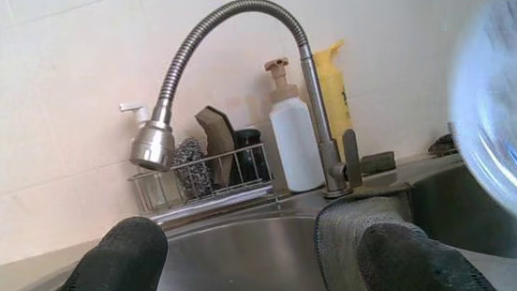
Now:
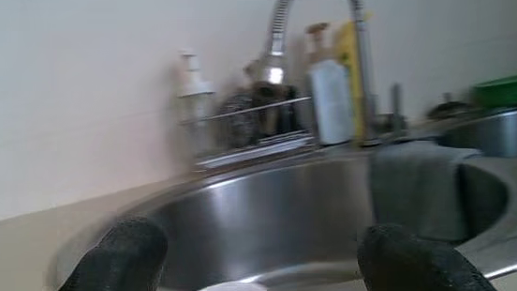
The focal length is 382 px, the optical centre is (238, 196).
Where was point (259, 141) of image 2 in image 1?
[215, 192]
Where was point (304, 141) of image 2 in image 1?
[263, 190]
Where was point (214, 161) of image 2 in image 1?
[168, 215]
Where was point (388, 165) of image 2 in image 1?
[330, 229]
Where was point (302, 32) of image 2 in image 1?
[263, 69]
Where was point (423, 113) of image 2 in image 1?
[426, 145]
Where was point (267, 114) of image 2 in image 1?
[221, 164]
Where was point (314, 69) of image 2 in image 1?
[275, 110]
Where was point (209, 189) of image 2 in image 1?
hidden
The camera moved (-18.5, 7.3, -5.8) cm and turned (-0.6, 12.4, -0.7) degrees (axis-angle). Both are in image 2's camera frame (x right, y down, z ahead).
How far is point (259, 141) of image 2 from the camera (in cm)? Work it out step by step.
Same point in image 1: (215, 192)
Lens distortion: small
With the camera's turn undone = (215, 192) rotated by (0.6, -12.4, 0.7) degrees = (130, 187)
Parallax in x = 130 - 259 = -129 px
Pixels from centre = 130 - 238 = -108 px
Depth = (focal length * move right - pixels from centre * move ahead) / parallax = (382 * (-18.5) - (-108) * (-5.8)) / (-129) = (-7067 - 626.4) / (-129) = -7693.4 / (-129) = 59.6 cm
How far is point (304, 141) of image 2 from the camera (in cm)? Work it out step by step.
Same point in image 1: (263, 190)
Lens distortion: small
With the camera's turn undone = (263, 190) rotated by (0.6, -12.4, 0.7) degrees = (180, 186)
Parallax in x = 180 - 304 = -124 px
Pixels from centre = 180 - 238 = -58 px
Depth = (focal length * move right - pixels from centre * move ahead) / parallax = (382 * (-18.5) - (-58) * (-5.8)) / (-124) = (-7067 - 336.4) / (-124) = -7403.4 / (-124) = 59.7 cm
